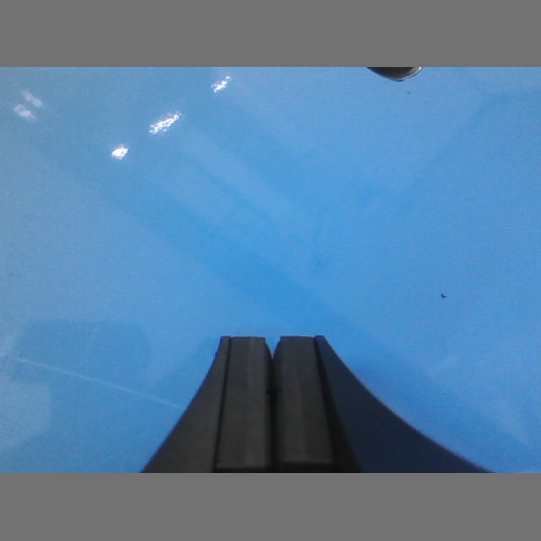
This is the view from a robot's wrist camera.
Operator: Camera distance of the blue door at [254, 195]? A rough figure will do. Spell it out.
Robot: Two hundred seven millimetres
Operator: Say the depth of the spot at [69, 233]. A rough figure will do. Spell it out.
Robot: One hundred ninety-one millimetres
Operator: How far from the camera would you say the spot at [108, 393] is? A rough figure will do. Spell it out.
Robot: One hundred sixty-five millimetres
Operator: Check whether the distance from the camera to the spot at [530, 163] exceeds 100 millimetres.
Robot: Yes
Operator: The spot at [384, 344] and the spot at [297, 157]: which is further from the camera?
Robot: The spot at [297, 157]
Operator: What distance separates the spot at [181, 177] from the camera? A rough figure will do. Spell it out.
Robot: Two hundred seven millimetres
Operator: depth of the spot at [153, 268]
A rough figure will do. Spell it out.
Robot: One hundred eighty-seven millimetres
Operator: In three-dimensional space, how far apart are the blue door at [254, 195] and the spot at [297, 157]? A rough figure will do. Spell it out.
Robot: Thirty-three millimetres
